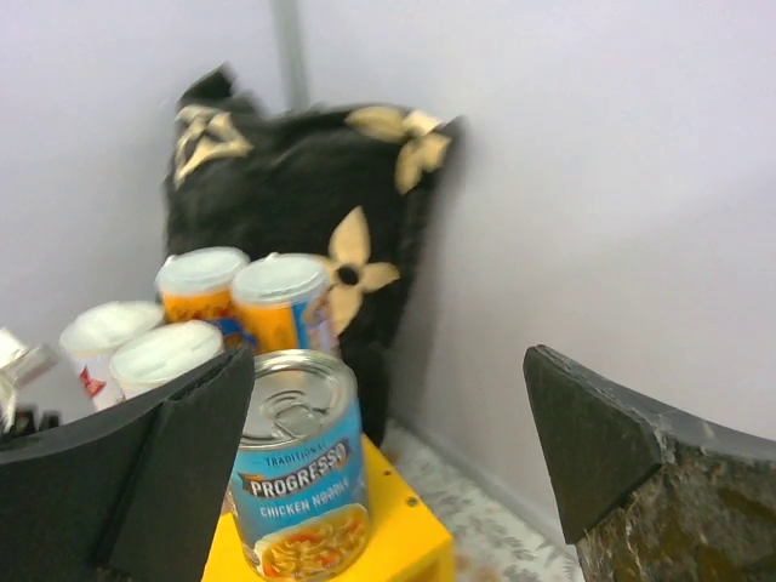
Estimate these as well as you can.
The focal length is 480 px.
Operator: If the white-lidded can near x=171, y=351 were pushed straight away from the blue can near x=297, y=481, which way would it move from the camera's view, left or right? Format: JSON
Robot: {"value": "left"}
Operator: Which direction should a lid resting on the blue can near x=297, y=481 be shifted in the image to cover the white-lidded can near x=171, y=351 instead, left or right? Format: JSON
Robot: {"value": "left"}
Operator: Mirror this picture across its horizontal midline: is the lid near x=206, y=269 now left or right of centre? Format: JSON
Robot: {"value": "left"}
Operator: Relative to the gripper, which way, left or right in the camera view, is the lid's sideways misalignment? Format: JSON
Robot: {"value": "left"}
